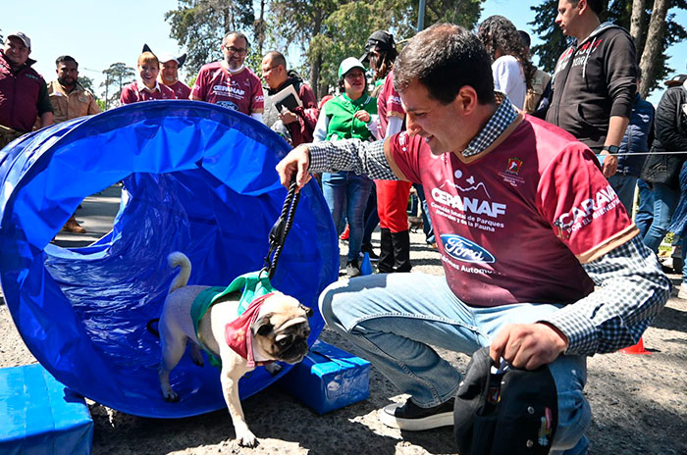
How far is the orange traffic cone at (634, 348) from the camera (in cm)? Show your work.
Edges: (621, 352), (650, 352)
Physical span ≈ 20.5 cm
Span in pixels = 650 - 621 = 29 px
Focal length ≈ 500 px
Depth = focal length * physical span / span in pixels = 500 * 20.5 / 29 = 353.4 cm
